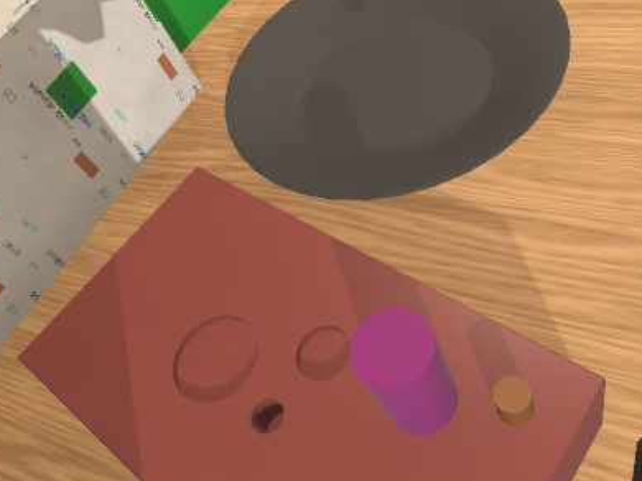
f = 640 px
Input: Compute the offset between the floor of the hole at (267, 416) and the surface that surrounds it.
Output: Approximately 0.6 inches.
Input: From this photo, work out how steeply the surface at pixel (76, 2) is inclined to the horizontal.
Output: Approximately 90°.
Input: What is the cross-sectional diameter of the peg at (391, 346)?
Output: Approximately 1.0 inches.
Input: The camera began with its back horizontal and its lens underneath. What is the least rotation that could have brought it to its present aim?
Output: Approximately 38°.
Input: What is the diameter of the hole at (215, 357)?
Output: Approximately 1.4 inches.
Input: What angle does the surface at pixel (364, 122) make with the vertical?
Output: Approximately 90°.
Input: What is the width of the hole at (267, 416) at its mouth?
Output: Approximately 0.5 inches.
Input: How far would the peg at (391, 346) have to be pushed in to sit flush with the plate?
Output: Approximately 1.7 inches.
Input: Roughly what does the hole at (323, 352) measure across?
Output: Approximately 0.8 inches.
